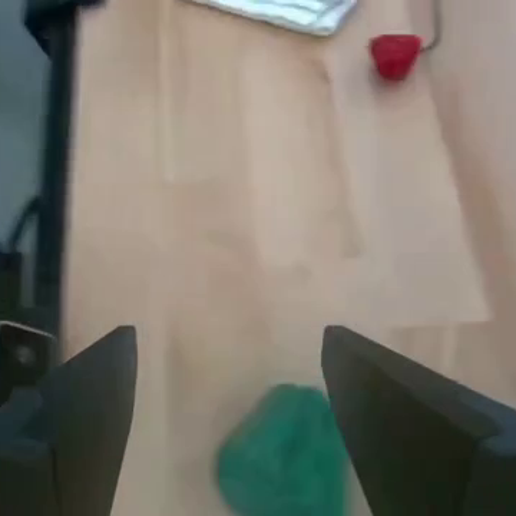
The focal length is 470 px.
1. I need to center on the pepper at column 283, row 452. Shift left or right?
Right
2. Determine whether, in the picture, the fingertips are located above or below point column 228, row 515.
Above
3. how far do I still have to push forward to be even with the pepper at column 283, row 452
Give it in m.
0.026m
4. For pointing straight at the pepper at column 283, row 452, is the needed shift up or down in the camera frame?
Down
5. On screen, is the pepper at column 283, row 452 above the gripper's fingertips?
No
